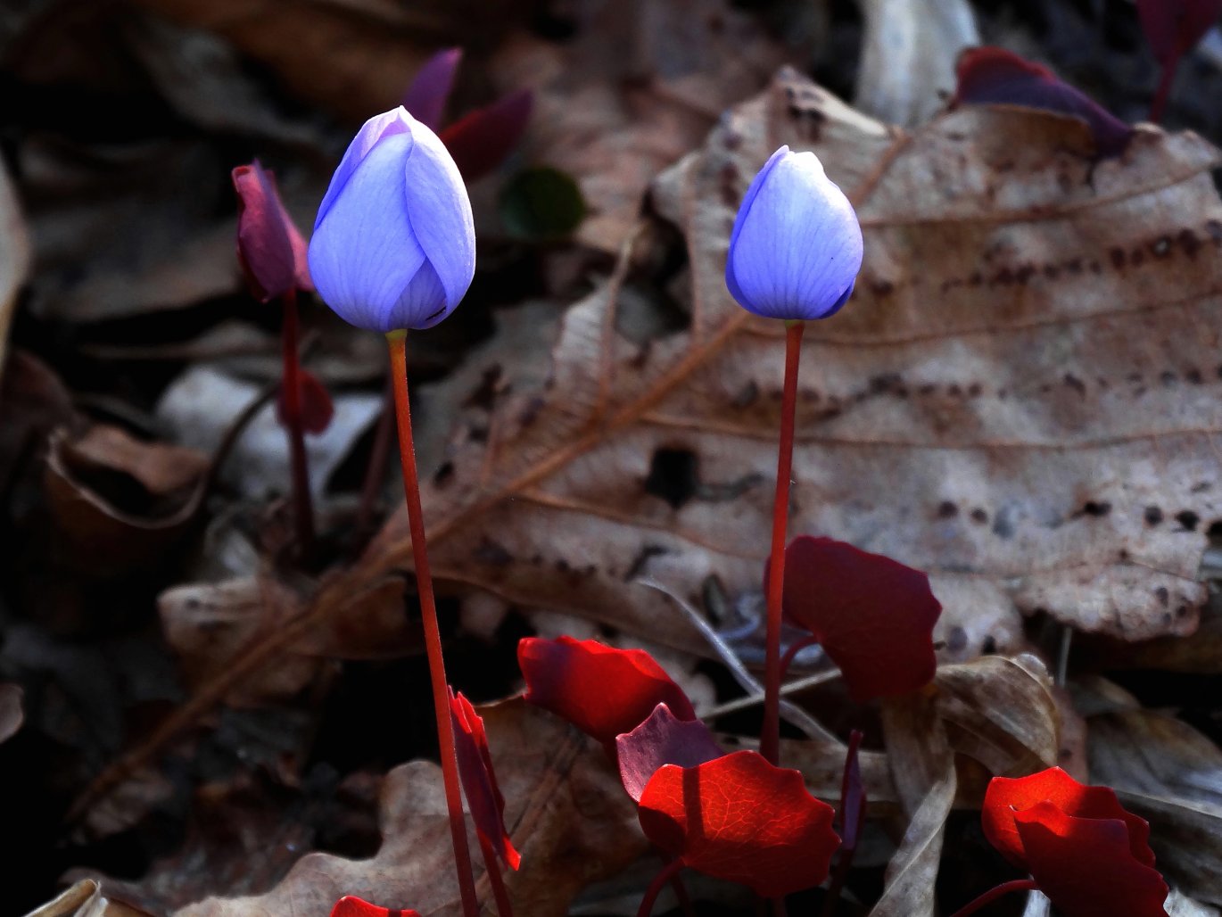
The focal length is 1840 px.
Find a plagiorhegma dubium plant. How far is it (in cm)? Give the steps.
Location: (789, 289)
Edges: (770, 758), (799, 157)
Span in the image = √((799 - 770)² + (758 - 157)²) = 602 px
Actual span ≈ 7.0 cm
Distance from the camera = focal length · actual span / span in the image = 1840 · 7.0 / 602 = 21.4 cm
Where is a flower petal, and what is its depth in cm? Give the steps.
Location: (368, 243)
Edges: (360, 326), (387, 137)
Span in the image = √((387 - 360)² + (326 - 137)²) = 191 px
Actual span ≈ 2.1 cm
Distance from the camera = focal length · actual span / span in the image = 1840 · 2.1 / 191 = 20.2 cm
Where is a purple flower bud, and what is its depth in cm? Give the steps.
Location: (392, 230)
Edges: (387, 330), (402, 108)
Span in the image = √((402 - 387)² + (330 - 108)²) = 223 px
Actual span ≈ 2.5 cm
Distance from the camera = focal length · actual span / span in the image = 1840 · 2.5 / 223 = 20.6 cm
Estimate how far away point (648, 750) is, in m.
0.22
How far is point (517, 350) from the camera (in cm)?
33.7
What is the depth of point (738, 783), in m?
0.21
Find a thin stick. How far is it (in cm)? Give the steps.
Location: (779, 549)
Edges: (768, 758), (793, 322)
Span in the image = √((793 - 768)² + (758 - 322)²) = 437 px
Actual span ≈ 5.6 cm
Distance from the camera = focal length · actual span / span in the image = 1840 · 5.6 / 437 = 23.6 cm
